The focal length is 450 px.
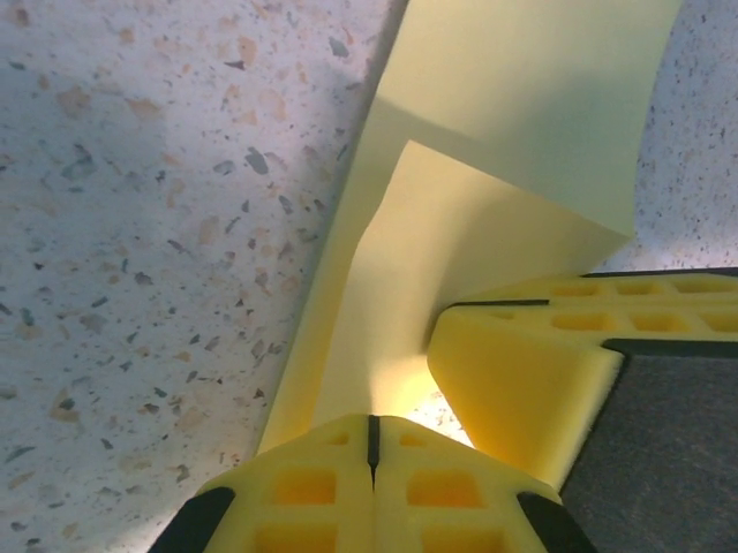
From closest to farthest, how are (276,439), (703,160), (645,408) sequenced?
(645,408) < (276,439) < (703,160)

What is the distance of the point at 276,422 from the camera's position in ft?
0.310

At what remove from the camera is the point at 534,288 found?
4.18 inches

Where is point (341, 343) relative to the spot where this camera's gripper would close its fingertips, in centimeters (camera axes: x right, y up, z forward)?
(-0.7, 1.9, 0.4)

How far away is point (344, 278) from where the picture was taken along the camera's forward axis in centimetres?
9.5

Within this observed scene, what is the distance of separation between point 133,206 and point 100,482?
1.92 inches

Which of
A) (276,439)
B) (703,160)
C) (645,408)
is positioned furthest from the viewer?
(703,160)

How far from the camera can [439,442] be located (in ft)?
0.254

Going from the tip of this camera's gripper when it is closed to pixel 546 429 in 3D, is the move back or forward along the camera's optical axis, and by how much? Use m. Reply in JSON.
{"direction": "back", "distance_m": 0.020}

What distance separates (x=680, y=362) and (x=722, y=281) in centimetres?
4.3

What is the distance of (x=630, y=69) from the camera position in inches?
5.22

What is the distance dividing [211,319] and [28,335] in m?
0.027

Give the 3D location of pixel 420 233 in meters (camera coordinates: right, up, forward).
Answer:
(0.011, 0.009, 0.097)

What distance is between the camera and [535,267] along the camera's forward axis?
0.115 metres

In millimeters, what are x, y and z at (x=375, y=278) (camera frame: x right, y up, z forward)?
(1, -1, 96)

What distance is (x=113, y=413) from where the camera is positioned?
77 mm

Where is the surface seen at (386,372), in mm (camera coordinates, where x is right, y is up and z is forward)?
(4, -22, 104)

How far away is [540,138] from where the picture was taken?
0.385 ft

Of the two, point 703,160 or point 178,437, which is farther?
point 703,160

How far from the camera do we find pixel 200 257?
7.9cm

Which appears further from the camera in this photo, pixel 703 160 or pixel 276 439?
pixel 703 160

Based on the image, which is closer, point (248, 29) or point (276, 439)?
point (248, 29)

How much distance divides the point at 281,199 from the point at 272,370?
3.5 cm

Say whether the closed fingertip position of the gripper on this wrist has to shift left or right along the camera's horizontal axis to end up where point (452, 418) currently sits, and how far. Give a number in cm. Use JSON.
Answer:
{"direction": "right", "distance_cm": 2.2}

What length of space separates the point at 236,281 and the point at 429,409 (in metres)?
0.065

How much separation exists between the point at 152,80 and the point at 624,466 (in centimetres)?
9.4

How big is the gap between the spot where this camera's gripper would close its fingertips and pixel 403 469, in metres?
0.025
